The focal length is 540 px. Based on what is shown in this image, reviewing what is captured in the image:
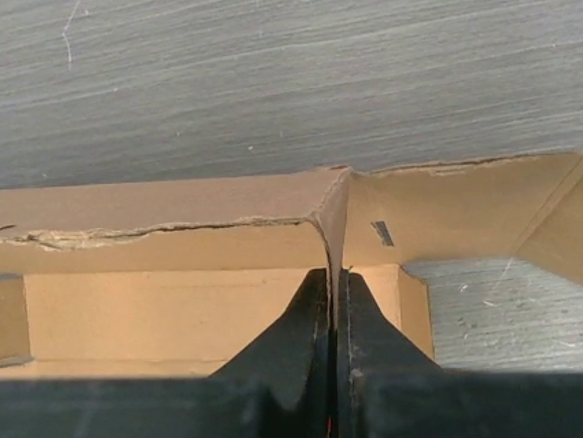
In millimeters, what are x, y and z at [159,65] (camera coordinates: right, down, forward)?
(-92, -108, 388)

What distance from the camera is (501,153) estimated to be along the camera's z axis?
324mm

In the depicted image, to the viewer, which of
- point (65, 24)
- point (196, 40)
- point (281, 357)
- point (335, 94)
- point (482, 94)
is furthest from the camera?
point (65, 24)

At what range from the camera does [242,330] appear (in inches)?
13.22

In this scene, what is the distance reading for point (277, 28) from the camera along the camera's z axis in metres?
0.369

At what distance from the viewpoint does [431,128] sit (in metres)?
0.336

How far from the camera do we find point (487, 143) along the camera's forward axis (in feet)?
1.070

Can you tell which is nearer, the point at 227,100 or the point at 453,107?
the point at 453,107

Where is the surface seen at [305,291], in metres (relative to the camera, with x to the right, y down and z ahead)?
(0.003, 0.017, 0.125)

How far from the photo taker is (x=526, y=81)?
324 mm

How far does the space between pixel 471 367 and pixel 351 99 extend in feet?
0.603

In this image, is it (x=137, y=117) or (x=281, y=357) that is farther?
(x=137, y=117)

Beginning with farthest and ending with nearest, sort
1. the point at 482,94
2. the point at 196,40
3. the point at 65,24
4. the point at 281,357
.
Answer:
the point at 65,24
the point at 196,40
the point at 482,94
the point at 281,357

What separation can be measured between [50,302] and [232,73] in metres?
0.195

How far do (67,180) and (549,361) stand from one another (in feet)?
1.119

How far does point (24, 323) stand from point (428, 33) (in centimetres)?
32.7

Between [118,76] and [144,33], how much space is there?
0.117ft

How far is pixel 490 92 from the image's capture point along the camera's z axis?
0.329 m

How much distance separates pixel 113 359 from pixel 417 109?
253 mm

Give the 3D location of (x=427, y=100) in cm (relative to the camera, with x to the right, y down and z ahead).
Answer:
(8.7, -7.6, 33.8)

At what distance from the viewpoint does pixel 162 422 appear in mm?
34

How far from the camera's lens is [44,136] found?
404 millimetres
